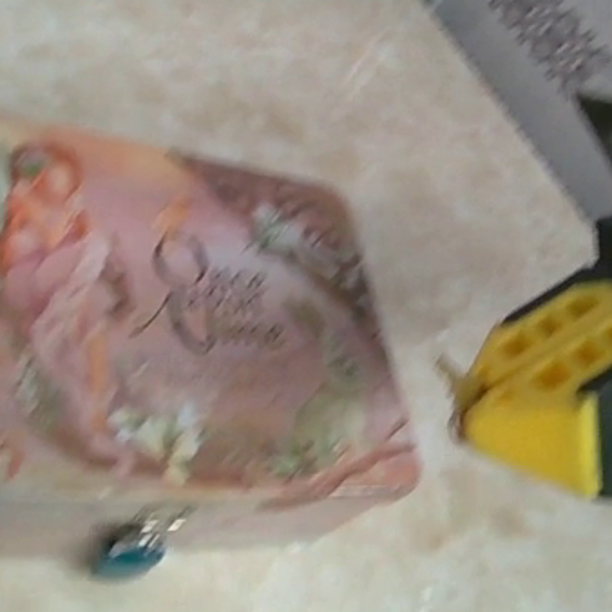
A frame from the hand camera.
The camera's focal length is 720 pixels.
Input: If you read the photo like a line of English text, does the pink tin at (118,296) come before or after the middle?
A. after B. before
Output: B. before
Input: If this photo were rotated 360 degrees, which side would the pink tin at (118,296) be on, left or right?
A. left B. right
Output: A. left
